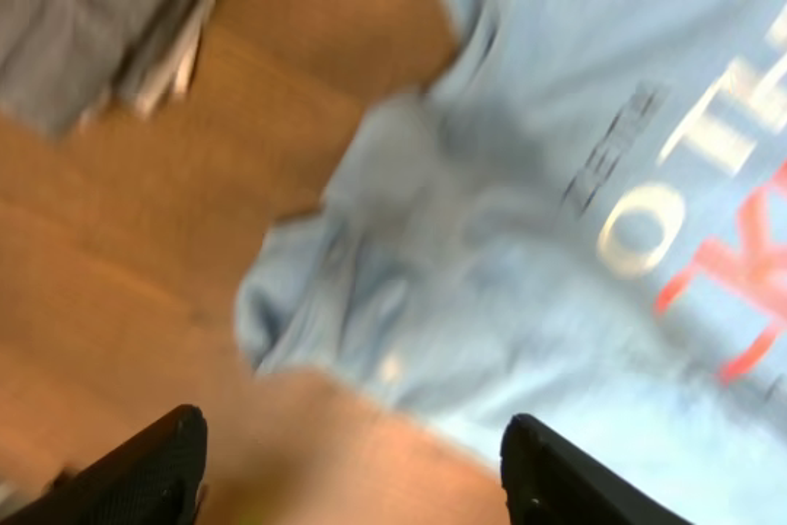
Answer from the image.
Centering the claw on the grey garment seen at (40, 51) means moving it 13 centimetres left and 7 centimetres up.
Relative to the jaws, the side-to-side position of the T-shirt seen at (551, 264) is 10 centimetres right.
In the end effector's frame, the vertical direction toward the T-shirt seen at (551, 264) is down.
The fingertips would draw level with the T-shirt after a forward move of 15 centimetres.
